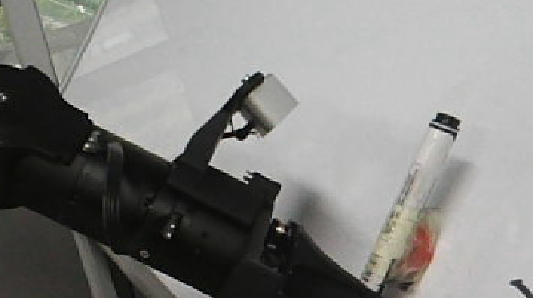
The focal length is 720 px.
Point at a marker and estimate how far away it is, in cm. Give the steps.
Position in the image: (394, 243)
Opposite edges: (373, 290), (450, 116)
Size in the image = sqrt((450 - 373)**2 + (290 - 116)**2) = 190 px
Actual size ~ 10.0 cm
Distance from the camera = focal length * actual size / size in the image = 720 * 10.0 / 190 = 37.9 cm
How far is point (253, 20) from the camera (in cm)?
61.0
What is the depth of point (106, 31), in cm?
85.4
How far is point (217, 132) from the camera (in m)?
0.36
